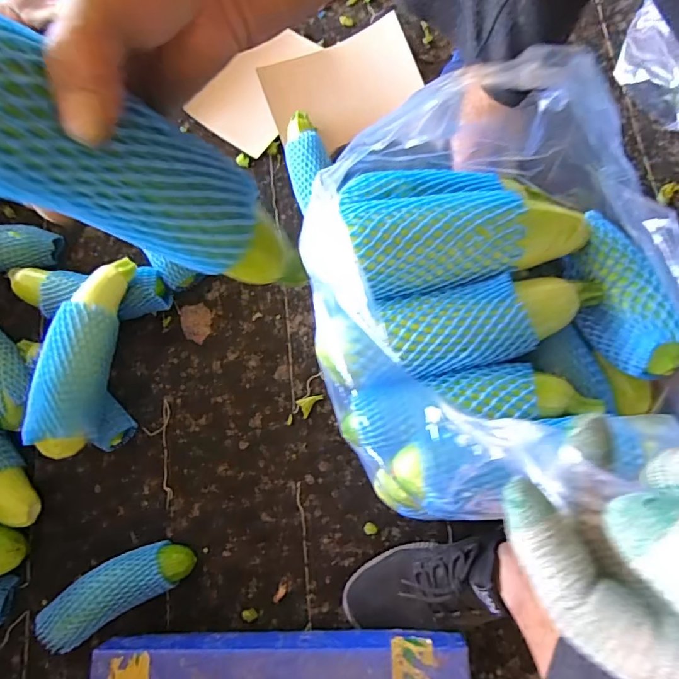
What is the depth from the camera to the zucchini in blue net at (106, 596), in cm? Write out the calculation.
Edges: (36, 637), (186, 545)
Real size across the view ≈ 21.7 cm
Apparent size = sqrt((186 - 36)^2 + (637 - 545)^2) = 176 px
Focal length ≈ 480 px
Distance = focal length * real size / apparent size = 480 * 21.7 / 176 = 59.2 cm
